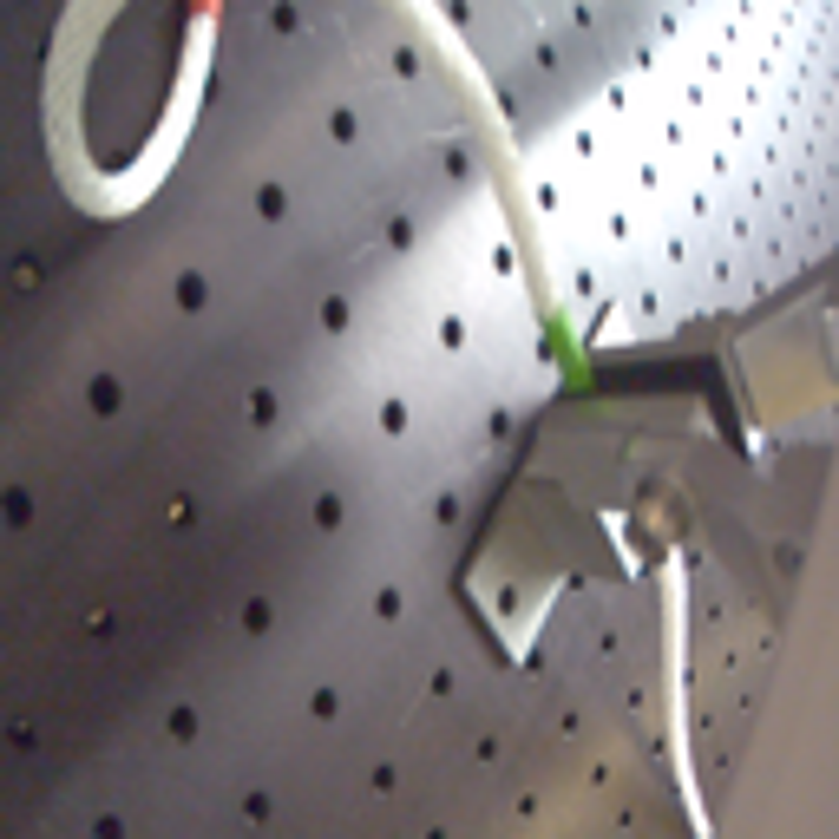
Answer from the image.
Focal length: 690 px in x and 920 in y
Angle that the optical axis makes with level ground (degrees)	55
